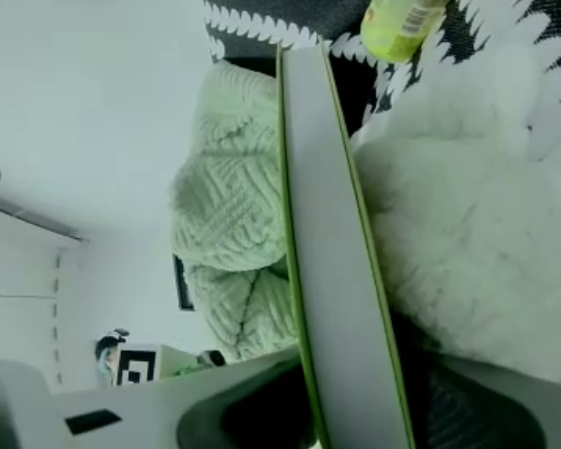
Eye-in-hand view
- From where this photo was taken, how far away is the point at column 155, row 263? A rough figure will do.
- Measured from the camera, the point at column 155, row 263 is 1852 millimetres away.
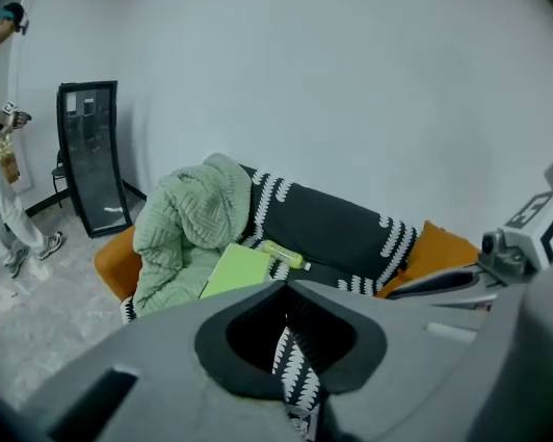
- From where this photo was taken, how far away is the point at column 395, row 232? A rough figure will do.
- Measured from the camera, the point at column 395, row 232 is 584 millimetres away.
